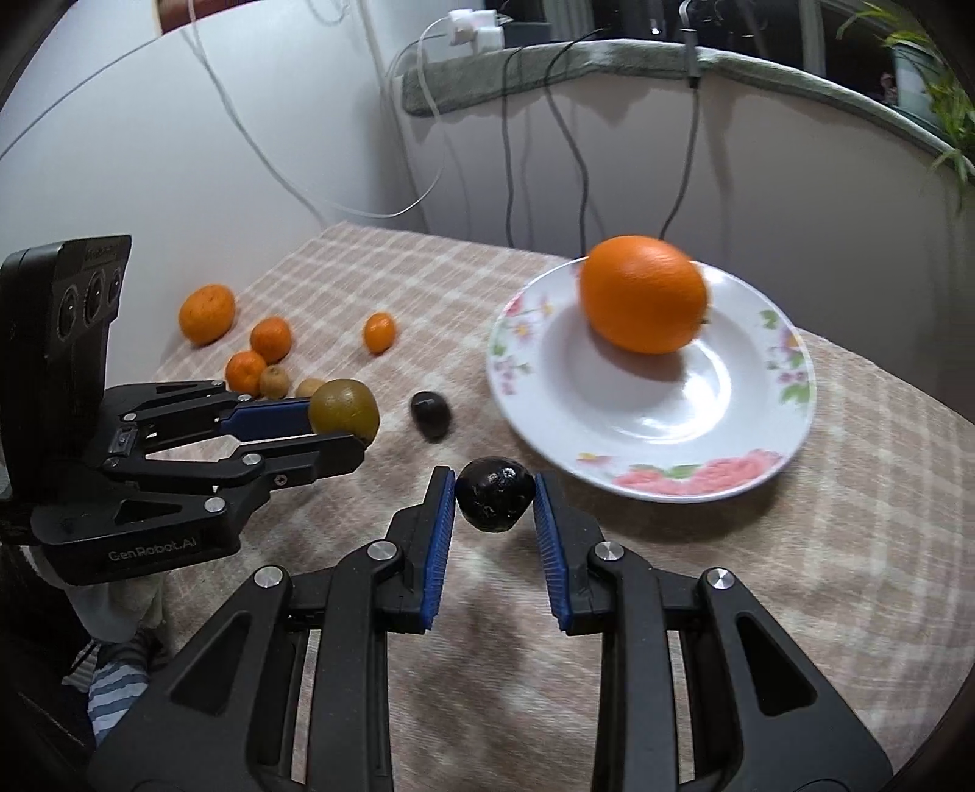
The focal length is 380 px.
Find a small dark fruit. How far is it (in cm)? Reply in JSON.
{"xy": [495, 494], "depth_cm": 11.3}
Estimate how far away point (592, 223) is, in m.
0.45
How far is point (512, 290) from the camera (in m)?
0.28
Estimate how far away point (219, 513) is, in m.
0.08
